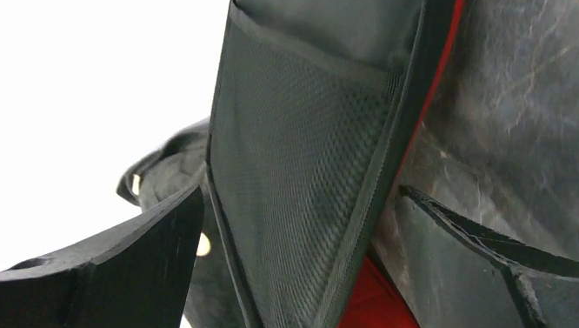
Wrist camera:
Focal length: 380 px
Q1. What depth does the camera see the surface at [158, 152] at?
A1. Somewhere near 735 millimeters.

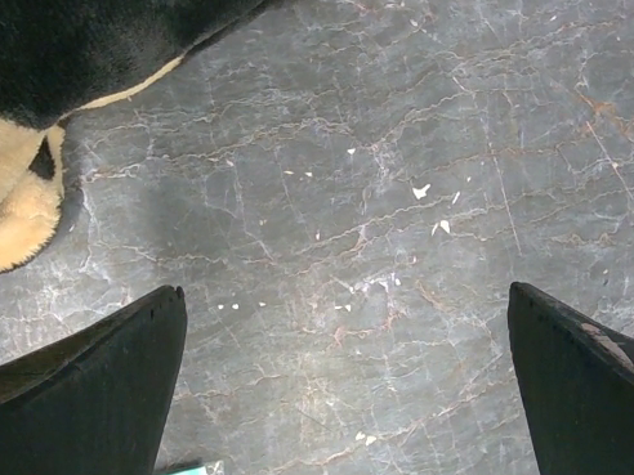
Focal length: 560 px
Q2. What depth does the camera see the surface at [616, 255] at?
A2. Somewhere near 352 millimeters.

